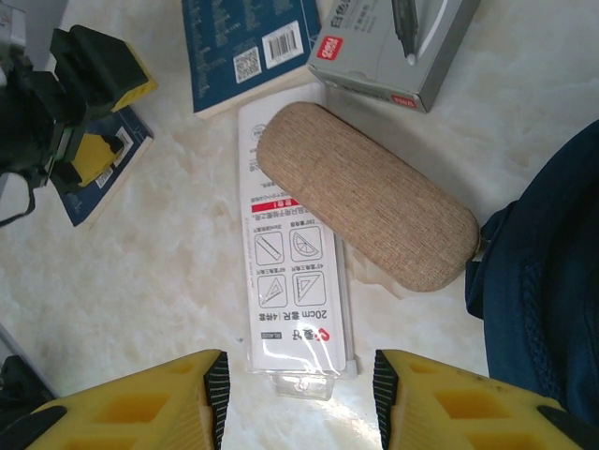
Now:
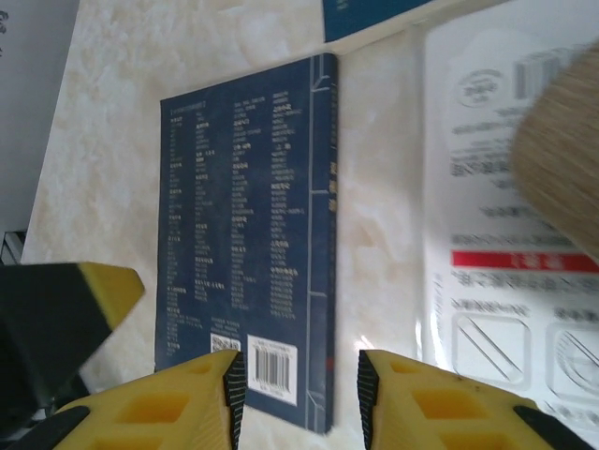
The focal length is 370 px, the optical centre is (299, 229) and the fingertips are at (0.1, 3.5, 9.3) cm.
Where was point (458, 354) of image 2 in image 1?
[257, 255]
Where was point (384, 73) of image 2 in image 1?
[226, 127]
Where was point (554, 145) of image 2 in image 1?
[264, 148]
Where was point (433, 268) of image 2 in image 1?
[244, 215]
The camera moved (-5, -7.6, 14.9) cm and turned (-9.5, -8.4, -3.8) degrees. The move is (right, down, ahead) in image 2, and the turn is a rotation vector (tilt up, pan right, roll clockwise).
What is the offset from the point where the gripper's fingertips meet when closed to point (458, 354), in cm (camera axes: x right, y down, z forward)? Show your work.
Same point in image 1: (257, 255)
Lens distortion: small
With the camera's turn undone = (257, 255) rotated by (9.5, 8.4, 3.8) degrees = (312, 192)
Parallax in y = 192 - 354 = -162 px
Pixels from centre = 192 - 229 = -37 px
Depth = (focal length × move down - pixels from centre × move ahead) / parallax = (370 × (-7.6) - (-37) × 14.9) / (-162) = (-2812 - (-551.3)) / (-162) = -2260.7 / (-162) = 14.0 cm
Right of the camera = (x - centre x) × depth / focal length = (458 - 299) × 14.0 / 370 = 6.0 cm
Down from the camera = (y - centre y) × depth / focal length = (354 - 229) × 14.0 / 370 = 4.7 cm
From the fingertips = (right, down, depth) - fingertips = (6.0, 4.7, 14.0) - (0.1, 3.5, 9.3) = (5.9, 1.2, 4.7) cm
Between the fingers? no
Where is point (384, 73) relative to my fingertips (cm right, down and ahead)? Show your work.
Same point in image 1: (226, 127)
Lens distortion: small
With the camera's turn undone = (226, 127) rotated by (9.5, 8.4, 3.8) degrees = (288, 56)
Parallax in x = 288 - 384 = -96 px
Pixels from centre = 288 - 299 = -11 px
Depth = (focal length × move right - pixels from centre × move ahead) / parallax = (370 × (-5) - (-11) × 14.9) / (-96) = (-1850 - (-163.9)) / (-96) = -1686.1 / (-96) = 17.6 cm
Right of the camera = (x - centre x) × depth / focal length = (384 - 299) × 17.6 / 370 = 4.0 cm
Down from the camera = (y - centre y) × depth / focal length = (73 - 229) × 17.6 / 370 = -7.4 cm
From the fingertips = (right, down, depth) - fingertips = (4.0, -7.4, 17.6) - (0.1, 3.5, 9.3) = (3.9, -10.9, 8.3) cm
Between the fingers? no
